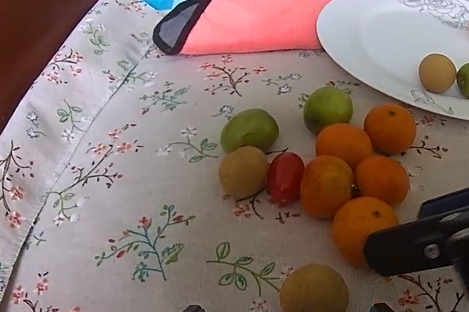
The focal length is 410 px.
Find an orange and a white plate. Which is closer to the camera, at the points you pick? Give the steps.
Orange: pixel (360, 218), depth ≈ 18.5 cm
White plate: pixel (378, 33), depth ≈ 32.1 cm
Compare the depths: 18.5 < 32.1
Closer to the camera: orange
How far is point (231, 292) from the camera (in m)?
0.195
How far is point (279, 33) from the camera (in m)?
0.316
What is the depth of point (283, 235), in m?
0.213
